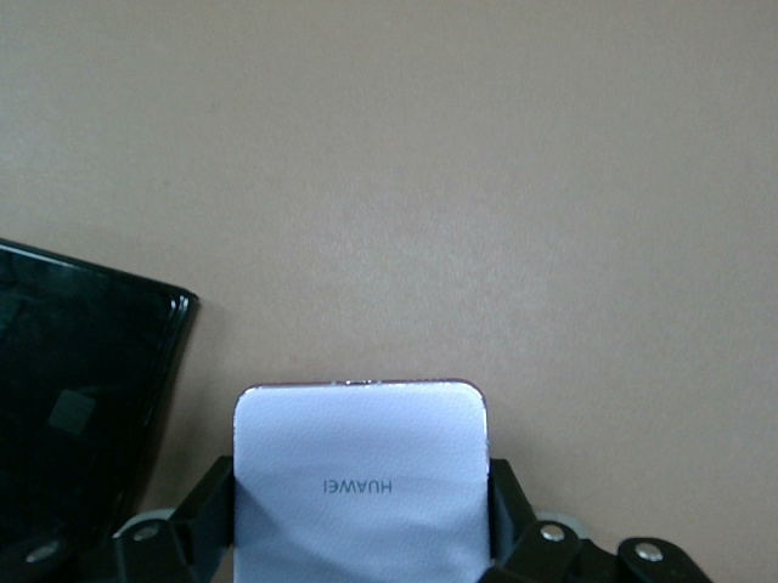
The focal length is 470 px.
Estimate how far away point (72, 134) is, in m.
0.16
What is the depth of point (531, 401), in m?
0.15
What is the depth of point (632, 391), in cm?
15.6
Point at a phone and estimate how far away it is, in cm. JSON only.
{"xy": [362, 476], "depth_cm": 13.2}
